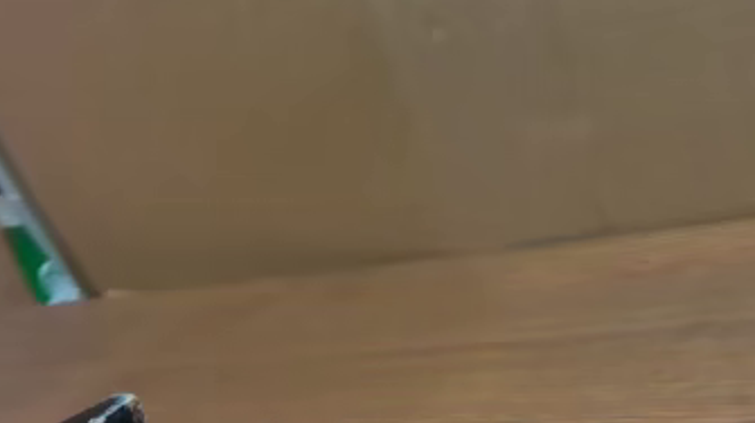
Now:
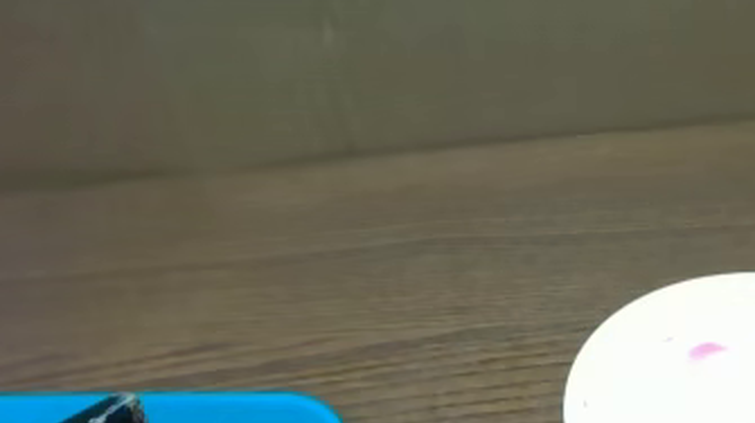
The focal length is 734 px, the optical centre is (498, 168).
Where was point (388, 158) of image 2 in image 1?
[644, 236]
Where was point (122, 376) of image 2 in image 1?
out of view
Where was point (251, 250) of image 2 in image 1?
[523, 331]
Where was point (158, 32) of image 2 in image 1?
[430, 129]
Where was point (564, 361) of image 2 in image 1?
out of view
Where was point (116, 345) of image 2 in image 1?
[414, 421]
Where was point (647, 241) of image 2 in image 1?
out of view
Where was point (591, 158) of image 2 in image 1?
out of view
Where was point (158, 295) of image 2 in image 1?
[445, 374]
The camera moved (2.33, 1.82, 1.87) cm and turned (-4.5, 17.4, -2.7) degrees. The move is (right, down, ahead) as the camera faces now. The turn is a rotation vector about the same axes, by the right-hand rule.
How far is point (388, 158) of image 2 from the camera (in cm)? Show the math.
Same point in image 1: (644, 236)
Lens distortion: small
Without the rotation = (644, 236) rotated by (4.5, -17.4, 2.7) degrees = (417, 179)
Shift in x = 417 − 388 = 29 px
Pixels from centre = 417 − 498 = -81 px
Depth = (focal length × move right − pixels from centre × move ahead) / shift = (734 × 2.33 − (-81) × 1.87) / 29 = (1710.22 − (-151.47)) / 29 = 1861.69 / 29 = 64.2 cm
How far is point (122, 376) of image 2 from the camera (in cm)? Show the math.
Same point in image 1: out of view, so can't triangulate
Estimated depth ≈ 41.2 cm
